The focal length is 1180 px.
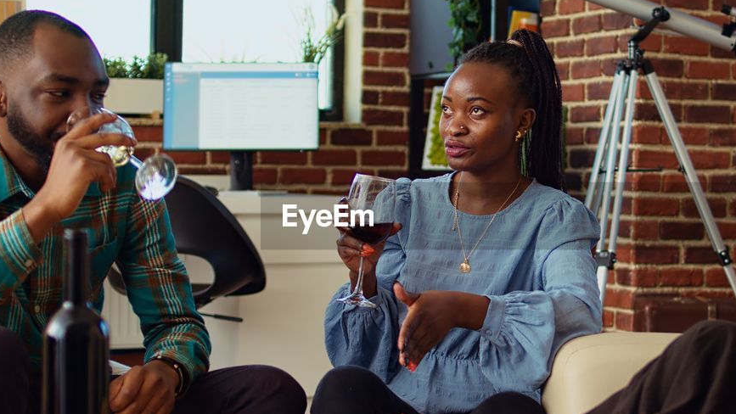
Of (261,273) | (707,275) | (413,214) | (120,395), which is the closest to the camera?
(120,395)

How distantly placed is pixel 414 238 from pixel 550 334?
1.25 ft

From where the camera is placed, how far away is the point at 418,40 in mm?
4813

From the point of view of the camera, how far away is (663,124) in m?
3.92

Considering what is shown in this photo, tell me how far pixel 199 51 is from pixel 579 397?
3462 millimetres

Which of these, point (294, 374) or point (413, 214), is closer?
point (413, 214)

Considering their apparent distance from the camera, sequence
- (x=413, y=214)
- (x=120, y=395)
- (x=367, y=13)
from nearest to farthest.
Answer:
1. (x=120, y=395)
2. (x=413, y=214)
3. (x=367, y=13)

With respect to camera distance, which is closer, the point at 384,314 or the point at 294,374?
the point at 384,314

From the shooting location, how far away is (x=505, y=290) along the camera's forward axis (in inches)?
78.8

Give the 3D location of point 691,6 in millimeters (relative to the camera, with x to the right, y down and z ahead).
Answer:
(1086, -675, 3933)

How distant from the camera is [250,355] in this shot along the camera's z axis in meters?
3.71

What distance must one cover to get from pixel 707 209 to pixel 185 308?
2.23m

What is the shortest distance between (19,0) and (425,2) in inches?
61.3

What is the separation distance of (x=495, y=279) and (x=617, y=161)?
6.86 ft

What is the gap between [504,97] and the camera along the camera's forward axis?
6.83ft

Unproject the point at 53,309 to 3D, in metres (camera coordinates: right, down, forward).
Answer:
(-0.50, 0.16, 1.89)

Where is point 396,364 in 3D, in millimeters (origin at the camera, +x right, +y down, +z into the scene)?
(48, 267, 2004)

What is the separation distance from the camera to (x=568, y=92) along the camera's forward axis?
413 cm

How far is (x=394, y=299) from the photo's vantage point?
79.2 inches

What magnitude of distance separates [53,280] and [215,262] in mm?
1450

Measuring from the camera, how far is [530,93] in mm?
2123

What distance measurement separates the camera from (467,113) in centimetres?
206

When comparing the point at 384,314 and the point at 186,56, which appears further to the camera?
the point at 186,56
